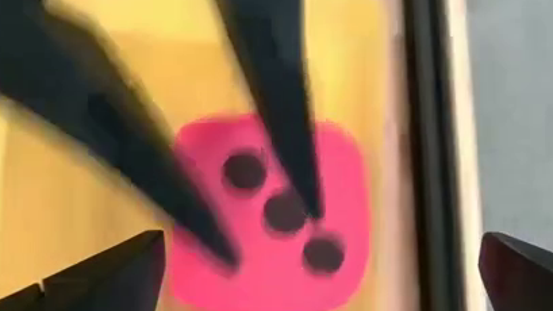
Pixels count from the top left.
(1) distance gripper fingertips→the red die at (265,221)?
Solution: About 2.3 inches from the red die at (265,221).
